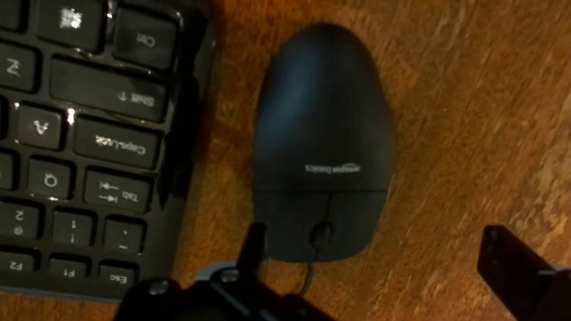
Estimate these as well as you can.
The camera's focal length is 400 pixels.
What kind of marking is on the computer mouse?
A small, light-coloured brand logo
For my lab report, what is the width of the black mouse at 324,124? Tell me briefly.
The black mouse at 324,124 is roughly 5.9 cm across.
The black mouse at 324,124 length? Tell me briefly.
The longest measurement of the black mouse at 324,124 is around 10.5 cm.
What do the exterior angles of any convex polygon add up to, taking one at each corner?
They always add up to 360 degrees.
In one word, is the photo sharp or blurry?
Blurry
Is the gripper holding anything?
No, the gripper's jaws are apart with nothing held between them.
